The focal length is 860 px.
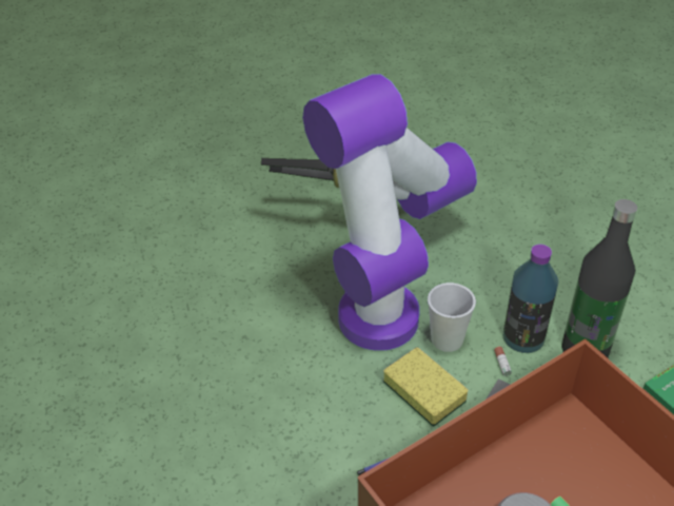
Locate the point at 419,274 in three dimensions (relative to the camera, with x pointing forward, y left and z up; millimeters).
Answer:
(1335, -128, -33)

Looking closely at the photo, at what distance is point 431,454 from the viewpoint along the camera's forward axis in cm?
115.9

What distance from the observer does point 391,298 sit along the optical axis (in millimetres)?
1346

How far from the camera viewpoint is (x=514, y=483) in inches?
47.55

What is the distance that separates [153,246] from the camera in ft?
5.163

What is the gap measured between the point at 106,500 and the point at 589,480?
67.5cm

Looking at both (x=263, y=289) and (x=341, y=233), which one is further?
(x=341, y=233)

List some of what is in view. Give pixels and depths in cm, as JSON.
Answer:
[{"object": "cup", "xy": [450, 304], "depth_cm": 138.6}, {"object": "battery", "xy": [502, 361], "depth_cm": 135.2}, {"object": "bottle", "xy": [531, 302], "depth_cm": 129.9}]

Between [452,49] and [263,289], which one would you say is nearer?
[263,289]

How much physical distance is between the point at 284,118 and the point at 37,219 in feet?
1.826

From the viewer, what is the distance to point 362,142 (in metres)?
1.180

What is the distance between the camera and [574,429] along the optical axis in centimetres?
127.1

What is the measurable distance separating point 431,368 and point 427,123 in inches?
27.05

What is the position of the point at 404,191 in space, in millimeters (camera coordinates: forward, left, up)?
(1487, -117, 106)

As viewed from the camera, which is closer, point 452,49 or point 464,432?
point 464,432

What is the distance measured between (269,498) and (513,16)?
4.746 ft

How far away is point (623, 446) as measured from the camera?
49.16 inches

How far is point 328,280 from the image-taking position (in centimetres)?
150.3
